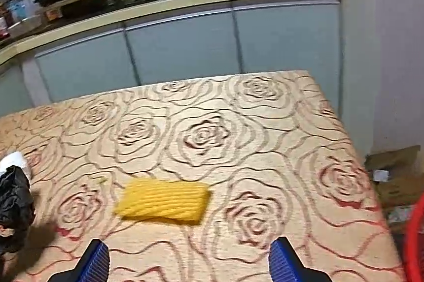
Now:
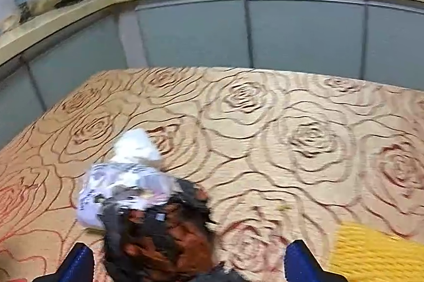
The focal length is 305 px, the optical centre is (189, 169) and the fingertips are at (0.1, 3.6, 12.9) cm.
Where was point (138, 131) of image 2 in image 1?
[18, 154]
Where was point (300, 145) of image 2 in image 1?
[124, 139]
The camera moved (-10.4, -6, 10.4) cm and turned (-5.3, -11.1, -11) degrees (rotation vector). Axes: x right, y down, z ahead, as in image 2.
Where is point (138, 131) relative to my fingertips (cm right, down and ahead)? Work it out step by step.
In image 1: (18, 154)
Lens distortion: too large to triangulate
Depth by eye: about 30.3 cm
Right of the camera = (x - centre x) * depth / focal length = (138 - 189) * 30.3 / 305 = -5.1 cm
Down from the camera = (y - centre y) * depth / focal length = (131 - 169) * 30.3 / 305 = -3.8 cm
From the fingertips = (right, down, depth) - fingertips = (-5.1, -3.8, 30.3) - (0.1, 3.6, 12.9) = (-5.2, -7.4, 17.4) cm
Between the fingers? no
